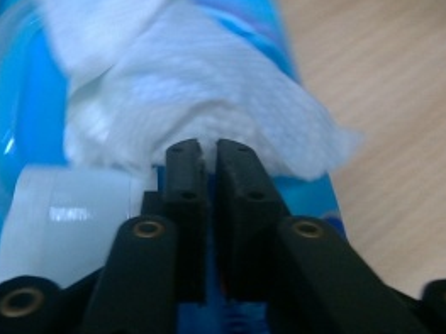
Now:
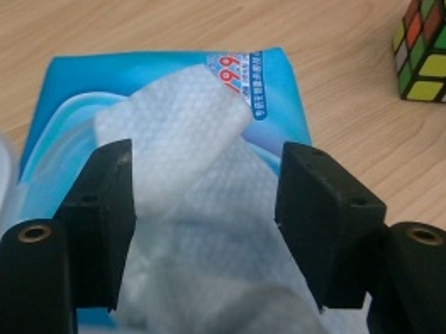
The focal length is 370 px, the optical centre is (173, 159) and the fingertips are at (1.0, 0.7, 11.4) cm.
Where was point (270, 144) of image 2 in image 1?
[224, 4]
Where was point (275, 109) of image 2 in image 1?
out of view
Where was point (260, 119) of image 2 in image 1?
out of view
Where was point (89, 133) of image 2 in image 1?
out of view
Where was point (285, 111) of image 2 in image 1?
out of view
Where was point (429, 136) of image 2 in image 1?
[429, 6]
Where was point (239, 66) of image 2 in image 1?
out of view
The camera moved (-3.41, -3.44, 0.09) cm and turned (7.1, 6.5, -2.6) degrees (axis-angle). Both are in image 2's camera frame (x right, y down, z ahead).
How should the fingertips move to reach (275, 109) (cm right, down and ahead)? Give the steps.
Match in image 1: out of view, so can't triangulate
Estimated depth ≈ 14.7 cm
Right of the camera = (x - centre x) * depth / focal length = (275 - 173) * 14.7 / 370 = 4.1 cm
Down from the camera = (y - centre y) * depth / focal length = (109 - 159) * 14.7 / 370 = -2.0 cm
Offset = (right, down, depth) - fingertips = (4.1, -2.0, 14.7) - (1.0, 0.7, 11.4) = (3.1, -2.7, 3.3) cm
Is that point where the fingertips would close? no
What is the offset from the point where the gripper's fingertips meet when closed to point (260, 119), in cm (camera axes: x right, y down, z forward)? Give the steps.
Match in image 1: out of view, so can't triangulate
Estimated depth ≈ 14.3 cm
Right of the camera = (x - centre x) * depth / focal length = (260 - 173) * 14.3 / 370 = 3.4 cm
Down from the camera = (y - centre y) * depth / focal length = (119 - 159) * 14.3 / 370 = -1.5 cm
Offset = (right, down, depth) - fingertips = (3.4, -1.5, 14.3) - (1.0, 0.7, 11.4) = (2.4, -2.2, 2.9) cm
Is that point where the fingertips would close? no
